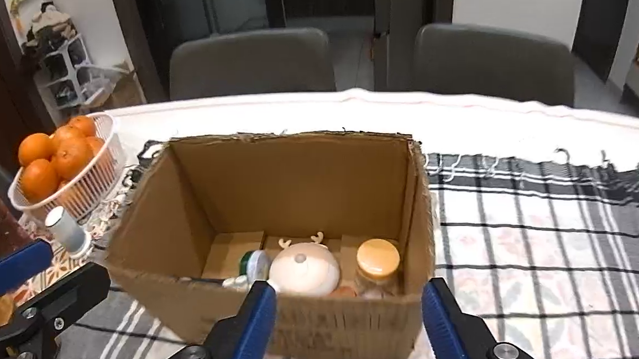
<question>To push the cardboard box at [214, 196] off the nearer of the photo's left and right edges, which side of it do I poke, left or right?
(1) right
(2) left</question>
<answer>(1)</answer>
<question>Should a centred tool travel away from or towards the left side of the frame to grab the cardboard box at [214, 196]?
(1) away from
(2) towards</question>
<answer>(2)</answer>
